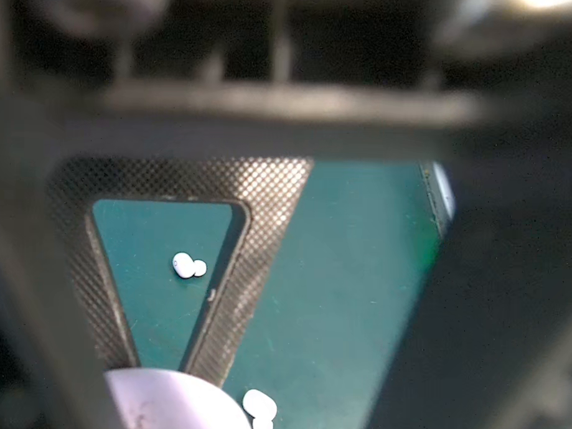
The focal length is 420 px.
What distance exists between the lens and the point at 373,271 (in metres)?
0.387

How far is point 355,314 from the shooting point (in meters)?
0.356

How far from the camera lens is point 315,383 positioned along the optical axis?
1.019 feet

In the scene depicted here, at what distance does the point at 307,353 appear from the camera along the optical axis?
32.5 centimetres
